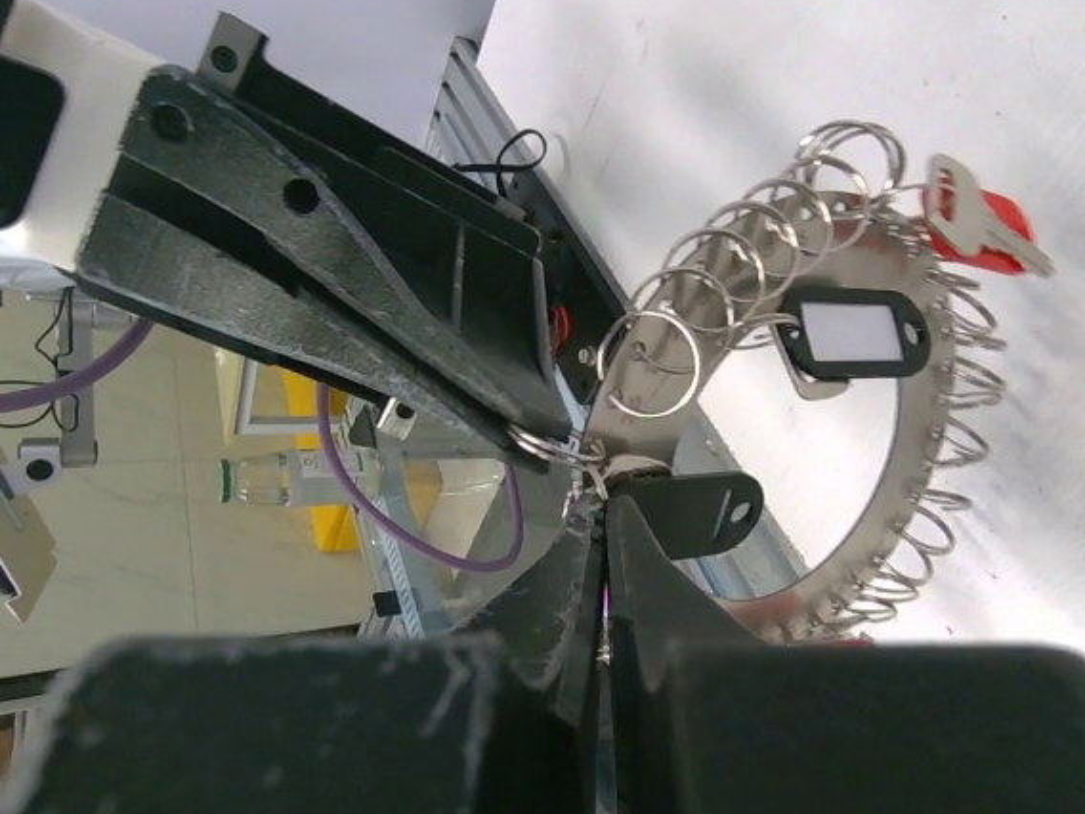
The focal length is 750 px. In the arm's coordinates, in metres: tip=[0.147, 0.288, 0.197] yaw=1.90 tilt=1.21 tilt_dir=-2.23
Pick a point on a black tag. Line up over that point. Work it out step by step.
Black tag: pixel (860, 333)
Going straight down, the gripper lands at: (706, 501)
Error right in the picture ≈ 0.018 m
Error up in the picture ≈ 0.037 m
Picture right, in the arm's axes = (cos(yaw), sin(yaw)) = (cos(1.90), sin(1.90)) = (-0.323, 0.946)
Picture up, in the arm's axes = (-sin(yaw), cos(yaw)) = (-0.946, -0.323)
Move = error right × picture right + error up × picture up = 0.018 × (-0.323, 0.946) + 0.037 × (-0.946, -0.323) = (-0.041, 0.005) m
Target = tip + move = (0.147, 0.288) + (-0.041, 0.005) = (0.106, 0.293) m
Distance to move = √((-0.041)² + 0.005²) = 0.041 m
Lined up before the move (within 0.02 m)? 0.041 ≥ 0.02, so no
